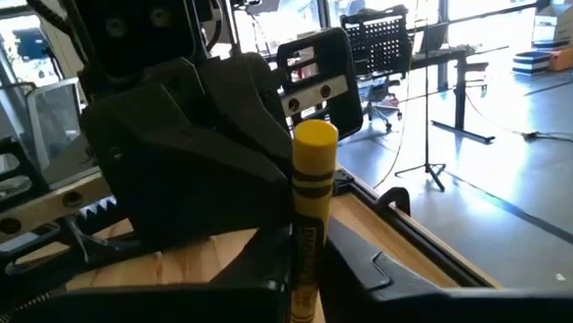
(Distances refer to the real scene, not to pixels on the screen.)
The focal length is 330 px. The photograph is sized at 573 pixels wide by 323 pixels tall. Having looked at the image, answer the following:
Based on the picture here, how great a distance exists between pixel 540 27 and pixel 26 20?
587.8 centimetres

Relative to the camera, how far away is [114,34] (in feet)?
0.44

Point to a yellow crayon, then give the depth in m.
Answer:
(310, 203), 0.079 m

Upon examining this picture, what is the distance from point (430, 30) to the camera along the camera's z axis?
103.27 inches

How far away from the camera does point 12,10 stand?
304.5cm

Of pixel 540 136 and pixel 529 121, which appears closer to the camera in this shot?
pixel 540 136

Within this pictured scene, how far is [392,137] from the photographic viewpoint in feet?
10.96

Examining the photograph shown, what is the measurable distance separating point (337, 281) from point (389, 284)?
1.7cm

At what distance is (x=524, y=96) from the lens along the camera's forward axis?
3.72m

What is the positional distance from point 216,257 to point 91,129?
1.712 feet

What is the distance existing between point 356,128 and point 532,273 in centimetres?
181.4

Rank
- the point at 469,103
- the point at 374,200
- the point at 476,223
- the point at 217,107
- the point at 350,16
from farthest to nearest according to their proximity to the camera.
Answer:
the point at 469,103, the point at 350,16, the point at 476,223, the point at 374,200, the point at 217,107

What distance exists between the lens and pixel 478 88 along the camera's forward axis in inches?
156.13

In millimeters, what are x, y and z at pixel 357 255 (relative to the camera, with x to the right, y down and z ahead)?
(16, 21, 74)

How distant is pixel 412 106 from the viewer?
12.802 ft

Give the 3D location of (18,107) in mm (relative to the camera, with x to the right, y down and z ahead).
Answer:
(-2035, -410, 2439)

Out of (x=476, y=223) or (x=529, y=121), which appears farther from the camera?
(x=529, y=121)

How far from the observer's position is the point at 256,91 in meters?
0.13
